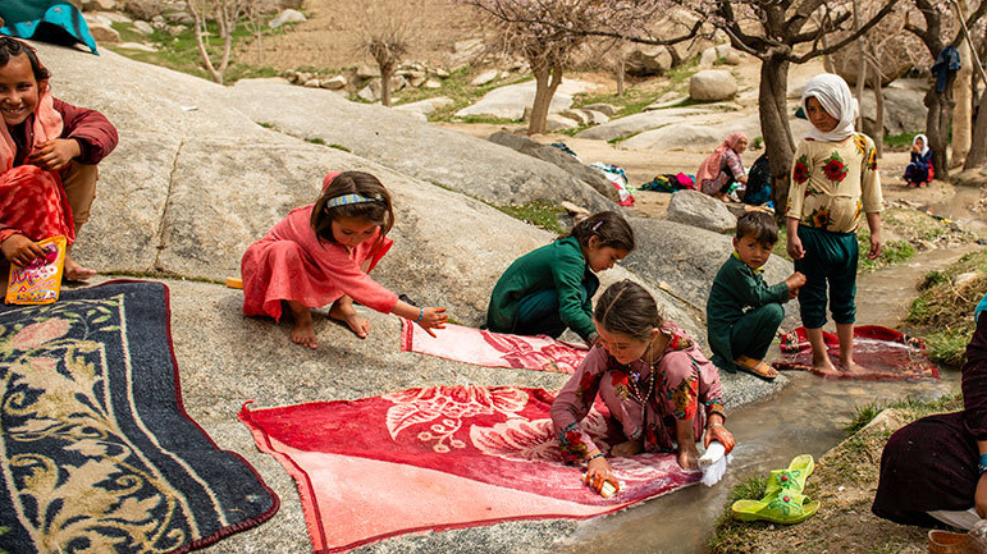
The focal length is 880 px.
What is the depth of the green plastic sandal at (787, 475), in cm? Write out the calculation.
Edges: (770, 472), (812, 472)
Real span: about 15.5 cm
Apparent span = 812 - 770 = 42 px
Depth = focal length * real span / apparent span = 880 * 15.5 / 42 = 324.8 cm
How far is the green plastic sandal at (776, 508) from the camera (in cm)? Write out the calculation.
Edges: (731, 508), (818, 508)
Real span: about 30.8 cm
Apparent span = 818 - 731 = 87 px
Depth = focal length * real span / apparent span = 880 * 30.8 / 87 = 311.5 cm
